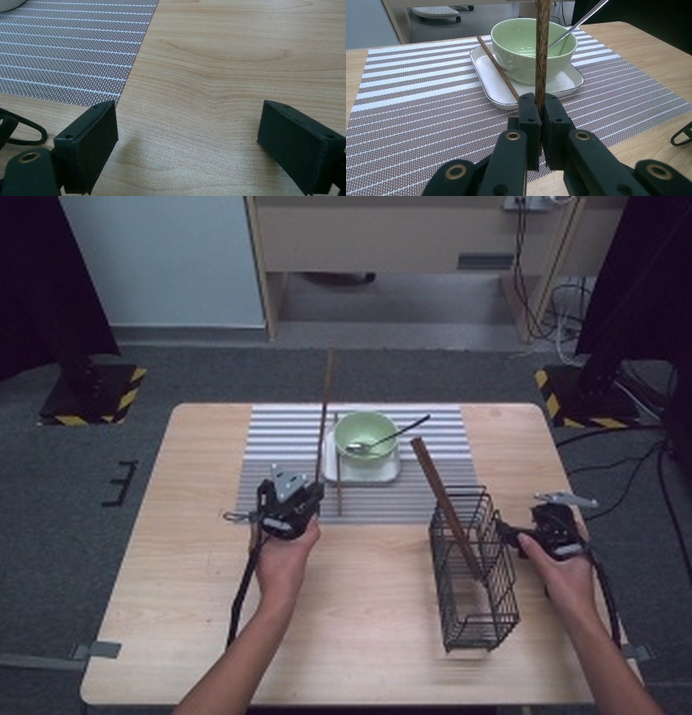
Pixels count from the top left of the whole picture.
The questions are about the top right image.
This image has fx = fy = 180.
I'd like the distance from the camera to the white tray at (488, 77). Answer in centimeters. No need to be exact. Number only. 28
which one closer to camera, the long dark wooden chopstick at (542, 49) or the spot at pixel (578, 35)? long dark wooden chopstick at (542, 49)
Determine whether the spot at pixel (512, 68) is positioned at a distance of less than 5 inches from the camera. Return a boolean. false
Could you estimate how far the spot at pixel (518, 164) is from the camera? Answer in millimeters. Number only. 57
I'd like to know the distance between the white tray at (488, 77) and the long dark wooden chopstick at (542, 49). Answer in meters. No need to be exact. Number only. 0.20
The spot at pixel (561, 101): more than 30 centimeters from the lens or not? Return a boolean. false
